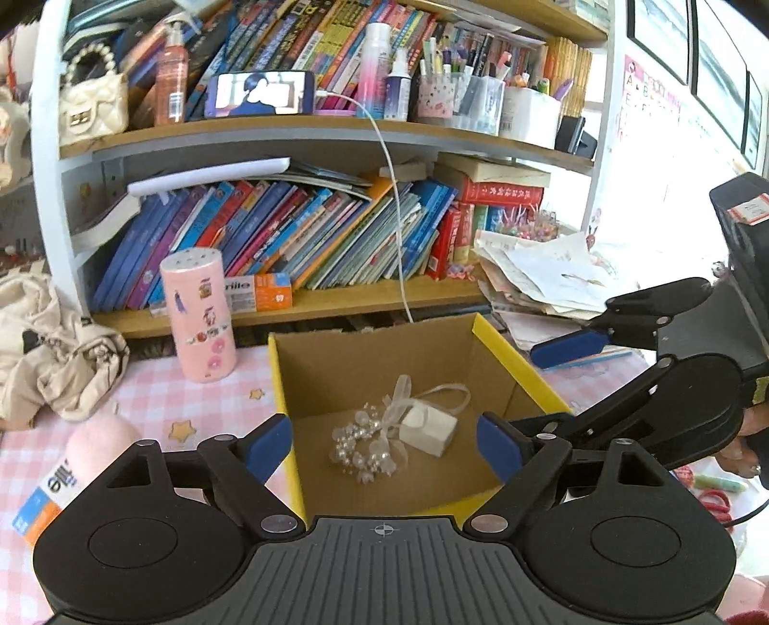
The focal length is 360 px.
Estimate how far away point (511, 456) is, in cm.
10.7
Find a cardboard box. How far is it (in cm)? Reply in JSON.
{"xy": [329, 374], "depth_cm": 38.3}
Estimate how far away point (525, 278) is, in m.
0.514
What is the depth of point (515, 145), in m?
0.506
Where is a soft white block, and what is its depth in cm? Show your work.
Pixel: (428, 428)
Endpoints: (404, 418), (451, 439)
Apparent size = sqrt((451 - 404)^2 + (439 - 418)^2) = 51 px
True size ≈ 5.6 cm
Depth = focal length * true size / apparent size = 360 * 5.6 / 51 = 39.5 cm
